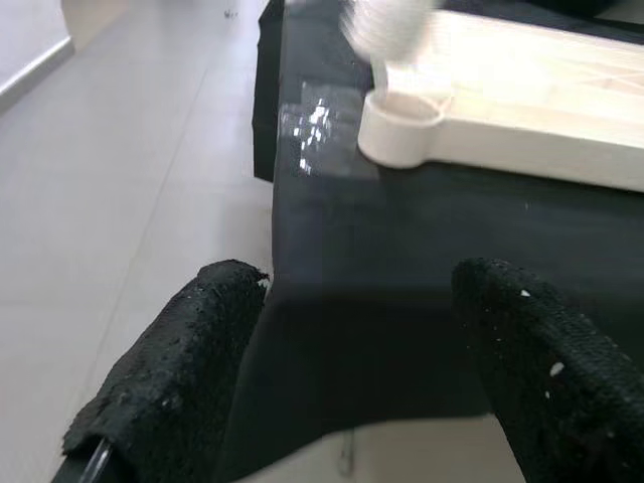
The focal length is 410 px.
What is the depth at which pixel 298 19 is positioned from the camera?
543 millimetres

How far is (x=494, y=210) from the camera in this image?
0.282m

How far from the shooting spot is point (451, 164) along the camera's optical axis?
0.314 meters

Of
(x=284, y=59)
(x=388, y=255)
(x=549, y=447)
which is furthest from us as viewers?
(x=284, y=59)

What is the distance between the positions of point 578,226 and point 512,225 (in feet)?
0.169

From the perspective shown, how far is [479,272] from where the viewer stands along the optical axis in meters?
0.088

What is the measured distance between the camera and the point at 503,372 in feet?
0.253

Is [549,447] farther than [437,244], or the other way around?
[437,244]

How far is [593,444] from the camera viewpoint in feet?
0.185

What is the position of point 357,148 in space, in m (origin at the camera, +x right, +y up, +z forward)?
(0.025, 0.071, 0.315)

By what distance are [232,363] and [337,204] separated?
0.637 ft

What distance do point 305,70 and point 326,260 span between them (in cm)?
26.5

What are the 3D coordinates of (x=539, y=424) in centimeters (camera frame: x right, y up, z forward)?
(3.5, -3.0, 6.6)

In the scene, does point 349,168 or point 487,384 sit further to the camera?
point 349,168

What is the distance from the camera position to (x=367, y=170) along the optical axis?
29.5 centimetres

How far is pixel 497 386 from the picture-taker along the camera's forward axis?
0.079 meters

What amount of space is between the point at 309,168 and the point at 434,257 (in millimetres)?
108

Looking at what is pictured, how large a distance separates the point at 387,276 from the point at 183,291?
161 millimetres

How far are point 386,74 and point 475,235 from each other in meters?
0.157

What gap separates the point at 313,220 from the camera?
252 millimetres

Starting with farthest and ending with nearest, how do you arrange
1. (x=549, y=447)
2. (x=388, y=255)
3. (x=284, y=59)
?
1. (x=284, y=59)
2. (x=388, y=255)
3. (x=549, y=447)

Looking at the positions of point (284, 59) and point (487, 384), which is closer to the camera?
point (487, 384)

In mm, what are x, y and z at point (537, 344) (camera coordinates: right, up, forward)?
(36, -17, 68)
